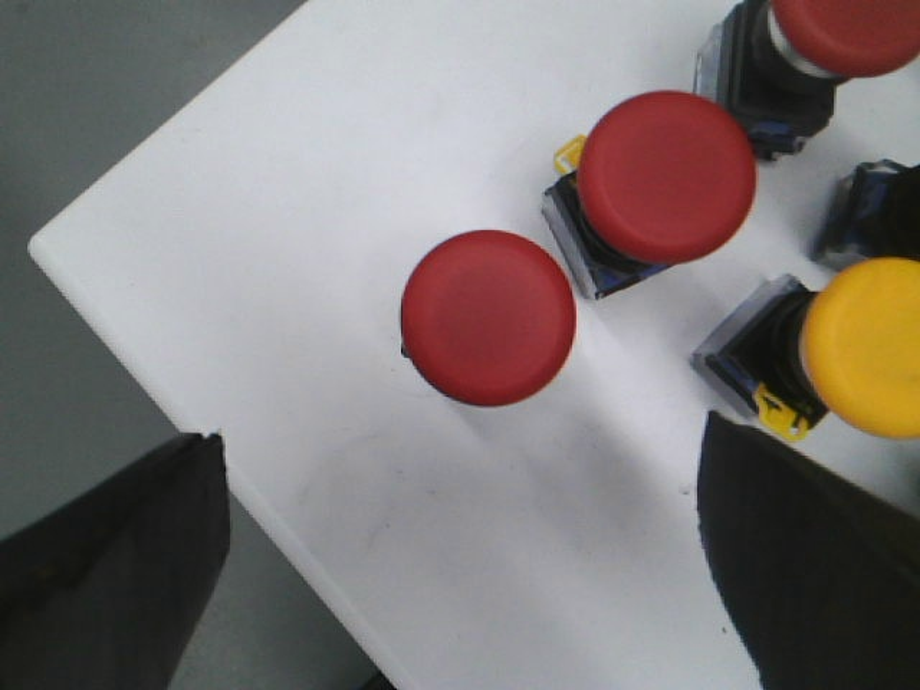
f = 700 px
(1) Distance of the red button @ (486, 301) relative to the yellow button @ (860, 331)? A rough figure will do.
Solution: approximately 80mm
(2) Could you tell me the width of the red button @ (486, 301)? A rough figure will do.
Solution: approximately 38mm
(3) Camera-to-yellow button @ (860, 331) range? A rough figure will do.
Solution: approximately 152mm
